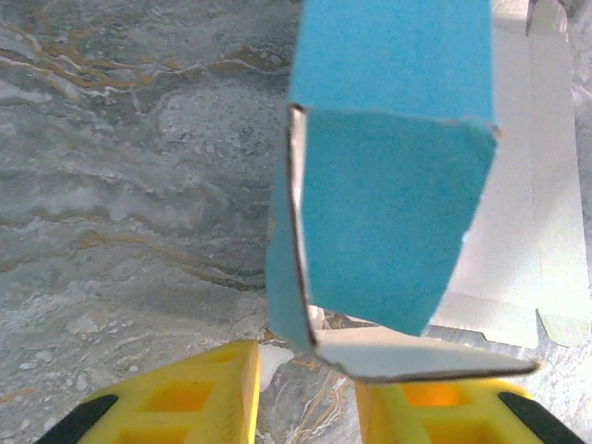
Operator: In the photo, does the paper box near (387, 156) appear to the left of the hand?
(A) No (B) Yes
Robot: (A)
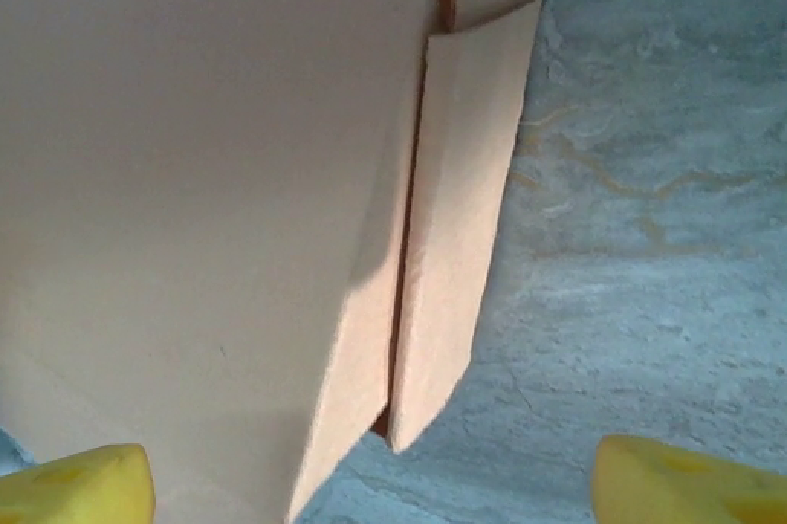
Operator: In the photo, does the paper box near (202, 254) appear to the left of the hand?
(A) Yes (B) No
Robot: (A)
